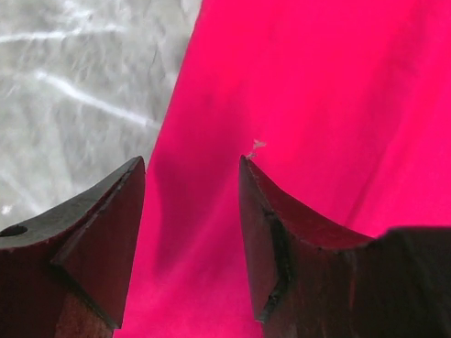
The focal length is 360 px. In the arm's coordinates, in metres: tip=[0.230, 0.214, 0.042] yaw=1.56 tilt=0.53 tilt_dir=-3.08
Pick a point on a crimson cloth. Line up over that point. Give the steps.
Crimson cloth: at (338, 49)
Going straight down, the gripper lands at: (193, 146)
Error right in the picture ≈ 0.063 m
Error up in the picture ≈ 0.045 m
Picture right, in the arm's axes = (cos(yaw), sin(yaw)) = (cos(1.56), sin(1.56)) = (0.011, 1.000)
Picture up, in the arm's axes = (-sin(yaw), cos(yaw)) = (-1.000, 0.011)
Move = error right * picture right + error up * picture up = 0.063 * (0.011, 1.000) + 0.045 * (-1.000, 0.011) = (-0.044, 0.063) m
Target = tip + move = (0.230, 0.214) + (-0.044, 0.063) = (0.186, 0.277) m
Length of the move = sqrt((-0.044)^2 + 0.063^2) = 0.077 m
Lined up before moving (within 0.02 m)? 0.077 >= 0.02, so no
